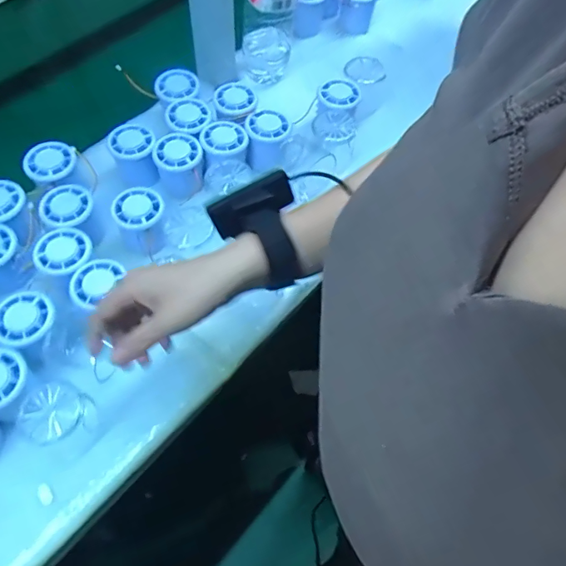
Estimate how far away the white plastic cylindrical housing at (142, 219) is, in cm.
51.0
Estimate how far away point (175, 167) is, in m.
0.527
